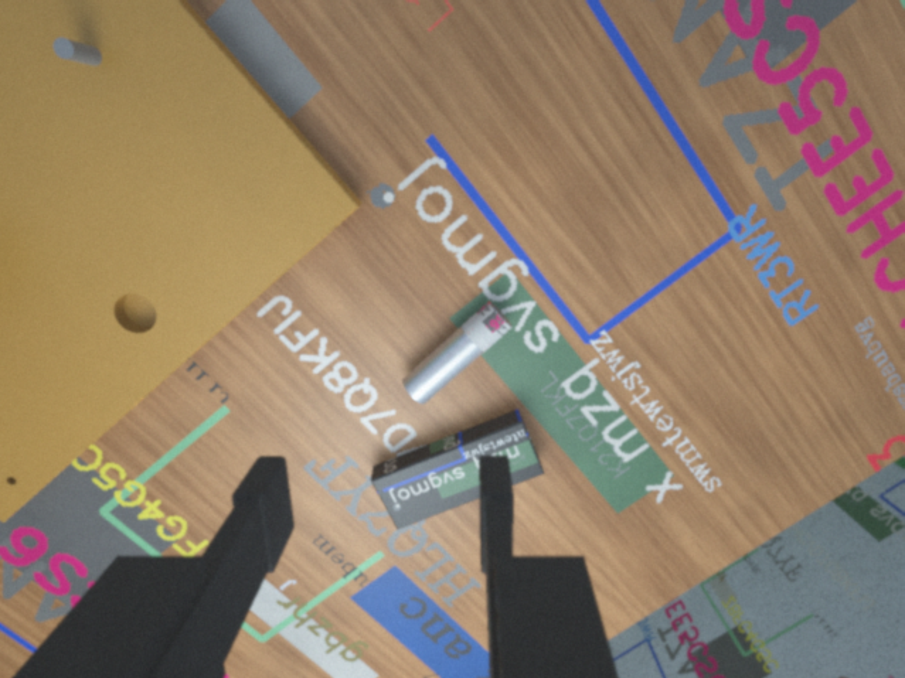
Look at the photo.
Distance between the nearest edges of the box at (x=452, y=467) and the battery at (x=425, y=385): 2cm
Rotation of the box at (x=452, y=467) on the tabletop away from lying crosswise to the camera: 23°
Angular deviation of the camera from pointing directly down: 19°
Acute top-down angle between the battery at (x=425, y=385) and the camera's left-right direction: 43°
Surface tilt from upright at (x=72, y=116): 90°
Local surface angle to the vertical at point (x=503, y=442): 90°
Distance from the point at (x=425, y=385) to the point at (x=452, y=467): 4cm
